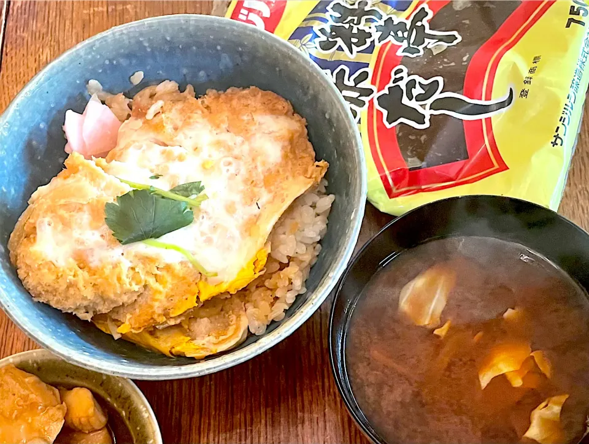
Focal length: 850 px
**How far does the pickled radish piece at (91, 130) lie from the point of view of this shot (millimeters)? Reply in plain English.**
Depth: 387mm.

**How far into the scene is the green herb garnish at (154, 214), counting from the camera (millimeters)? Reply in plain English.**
Approximately 346mm.

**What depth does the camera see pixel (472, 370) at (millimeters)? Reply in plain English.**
Depth: 382mm.

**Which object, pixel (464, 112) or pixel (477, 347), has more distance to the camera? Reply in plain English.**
pixel (464, 112)

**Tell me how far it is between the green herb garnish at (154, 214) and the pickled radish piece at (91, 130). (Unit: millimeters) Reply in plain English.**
~67mm

